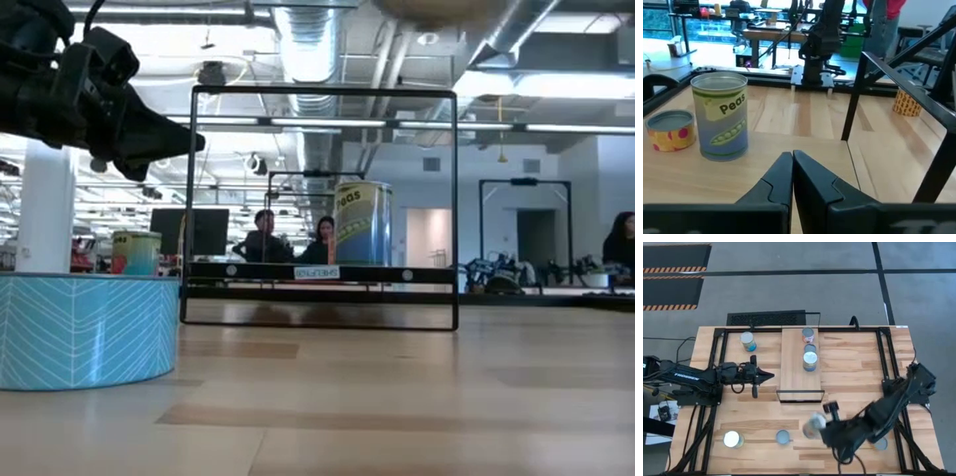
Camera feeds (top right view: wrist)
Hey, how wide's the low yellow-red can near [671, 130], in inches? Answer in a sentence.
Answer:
A grasp on the low yellow-red can near [671, 130] requires a jaw opening of about 2.2 inches.
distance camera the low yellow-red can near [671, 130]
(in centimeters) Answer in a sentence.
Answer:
The low yellow-red can near [671, 130] appears at a camera distance of 29.0 centimeters.
